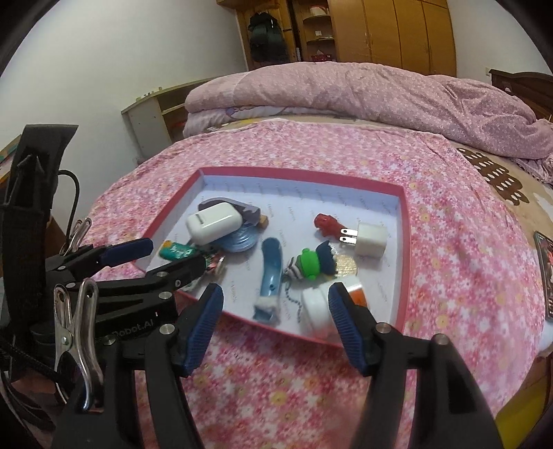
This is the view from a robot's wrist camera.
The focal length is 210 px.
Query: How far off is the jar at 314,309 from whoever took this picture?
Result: 5.3 inches
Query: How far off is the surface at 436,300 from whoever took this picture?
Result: 5.8 inches
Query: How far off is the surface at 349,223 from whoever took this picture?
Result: 8.7 inches
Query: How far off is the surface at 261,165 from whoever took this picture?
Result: 12.7 inches
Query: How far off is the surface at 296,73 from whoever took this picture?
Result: 24.6 inches
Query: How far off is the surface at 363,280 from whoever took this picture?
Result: 7.0 inches
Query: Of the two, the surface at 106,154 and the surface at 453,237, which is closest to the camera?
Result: The surface at 453,237
